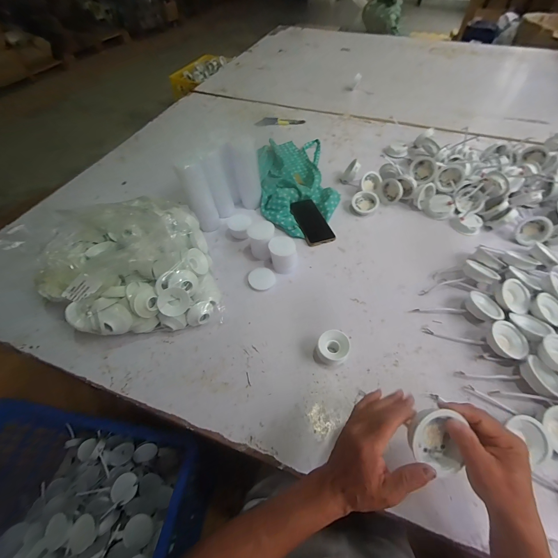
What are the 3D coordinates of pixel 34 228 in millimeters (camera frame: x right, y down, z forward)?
(-503, -104, 564)

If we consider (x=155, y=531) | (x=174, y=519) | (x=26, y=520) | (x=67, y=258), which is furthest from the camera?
(x=26, y=520)

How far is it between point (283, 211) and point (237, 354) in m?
0.396

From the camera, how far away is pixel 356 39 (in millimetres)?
1639

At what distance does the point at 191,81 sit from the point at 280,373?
8.347ft

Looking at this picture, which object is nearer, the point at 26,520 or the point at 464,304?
the point at 464,304

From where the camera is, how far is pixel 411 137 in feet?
3.282

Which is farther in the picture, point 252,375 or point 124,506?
point 124,506

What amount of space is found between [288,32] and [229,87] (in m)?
0.856

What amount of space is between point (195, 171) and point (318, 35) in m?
1.747

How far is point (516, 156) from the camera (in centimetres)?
81.0

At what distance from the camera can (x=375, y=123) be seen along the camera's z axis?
106.2cm

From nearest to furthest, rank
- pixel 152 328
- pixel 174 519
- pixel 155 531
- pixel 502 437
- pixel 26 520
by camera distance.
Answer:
pixel 502 437 < pixel 152 328 < pixel 174 519 < pixel 155 531 < pixel 26 520

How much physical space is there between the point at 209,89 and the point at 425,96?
3.199 feet

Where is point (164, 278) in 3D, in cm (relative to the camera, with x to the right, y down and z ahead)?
(-21.5, 0.0, 51.1)

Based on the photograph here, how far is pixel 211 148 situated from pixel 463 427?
2.214ft

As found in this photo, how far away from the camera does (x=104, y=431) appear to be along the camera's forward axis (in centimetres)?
94.3

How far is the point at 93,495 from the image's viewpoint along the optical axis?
2.655ft

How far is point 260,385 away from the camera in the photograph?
49.4 centimetres

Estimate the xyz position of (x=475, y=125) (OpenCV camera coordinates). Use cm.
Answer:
(78.6, -61.3, 108.1)

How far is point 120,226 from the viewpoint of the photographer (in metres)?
0.566

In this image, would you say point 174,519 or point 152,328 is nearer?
point 152,328

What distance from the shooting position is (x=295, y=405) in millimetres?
471
